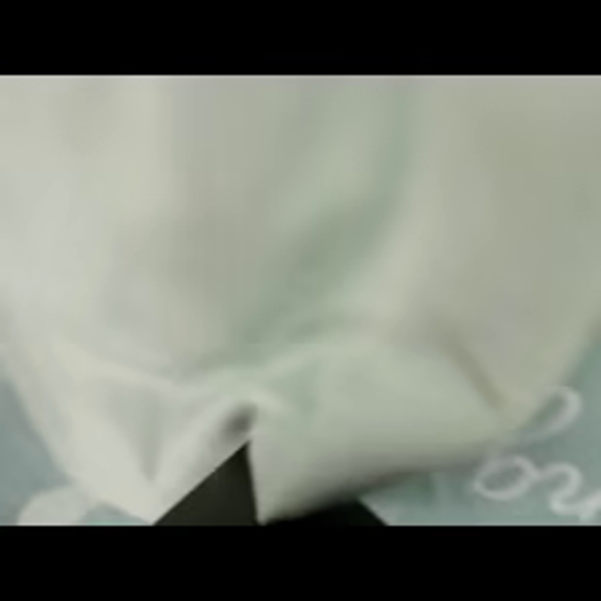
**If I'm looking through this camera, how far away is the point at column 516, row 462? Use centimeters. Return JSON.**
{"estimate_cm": 17.7}

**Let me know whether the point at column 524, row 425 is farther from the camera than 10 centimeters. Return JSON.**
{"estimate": true}

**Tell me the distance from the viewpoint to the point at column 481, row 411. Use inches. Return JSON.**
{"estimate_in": 6.9}

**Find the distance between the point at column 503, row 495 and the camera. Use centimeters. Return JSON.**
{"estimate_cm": 18.3}

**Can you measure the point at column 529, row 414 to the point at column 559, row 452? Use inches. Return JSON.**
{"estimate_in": 0.5}

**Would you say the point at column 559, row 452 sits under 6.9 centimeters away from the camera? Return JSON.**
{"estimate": false}

